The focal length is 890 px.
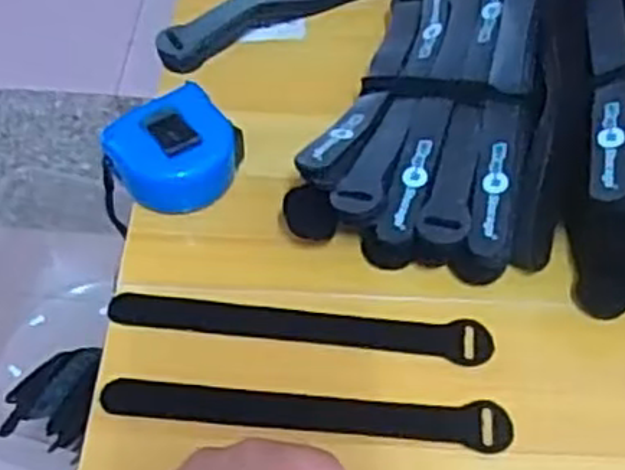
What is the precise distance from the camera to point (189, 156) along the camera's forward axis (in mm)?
498

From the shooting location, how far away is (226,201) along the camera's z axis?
0.519 meters

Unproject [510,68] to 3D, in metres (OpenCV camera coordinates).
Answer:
(0.112, -0.094, 0.502)

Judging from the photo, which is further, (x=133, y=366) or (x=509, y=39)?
(x=509, y=39)

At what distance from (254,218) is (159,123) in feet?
0.252

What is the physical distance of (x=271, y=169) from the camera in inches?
21.10

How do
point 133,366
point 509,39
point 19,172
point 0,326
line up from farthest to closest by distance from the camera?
point 19,172 > point 0,326 > point 509,39 > point 133,366

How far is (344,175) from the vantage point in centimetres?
48.2

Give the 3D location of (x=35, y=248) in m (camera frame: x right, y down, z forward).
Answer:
(-0.331, 0.016, 1.058)

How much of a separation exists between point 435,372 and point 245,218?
0.464 ft

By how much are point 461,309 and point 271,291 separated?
0.103 m

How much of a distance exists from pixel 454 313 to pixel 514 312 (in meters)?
0.032

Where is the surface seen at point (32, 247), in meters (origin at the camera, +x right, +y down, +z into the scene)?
(-0.334, 0.015, 1.057)

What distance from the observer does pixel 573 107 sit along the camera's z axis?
48.1cm

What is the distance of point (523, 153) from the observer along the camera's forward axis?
48.2 cm

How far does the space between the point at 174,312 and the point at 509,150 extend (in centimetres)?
20.1

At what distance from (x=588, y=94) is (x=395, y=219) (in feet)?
0.416

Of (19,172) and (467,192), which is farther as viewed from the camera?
(19,172)

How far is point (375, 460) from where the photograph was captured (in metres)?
0.411

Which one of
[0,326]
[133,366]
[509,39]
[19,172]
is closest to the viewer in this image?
[133,366]

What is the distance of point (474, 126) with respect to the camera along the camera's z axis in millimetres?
494

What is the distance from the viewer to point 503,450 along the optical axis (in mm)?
426

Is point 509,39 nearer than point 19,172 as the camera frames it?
Yes
